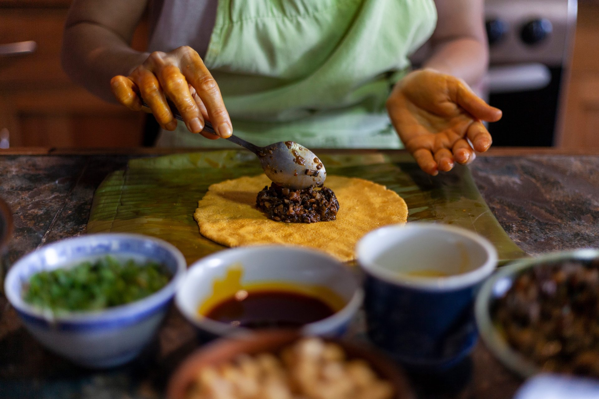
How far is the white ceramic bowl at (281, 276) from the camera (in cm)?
40.5
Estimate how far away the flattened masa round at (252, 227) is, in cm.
57.3
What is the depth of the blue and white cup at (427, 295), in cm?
38.5
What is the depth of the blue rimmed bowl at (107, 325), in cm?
37.8
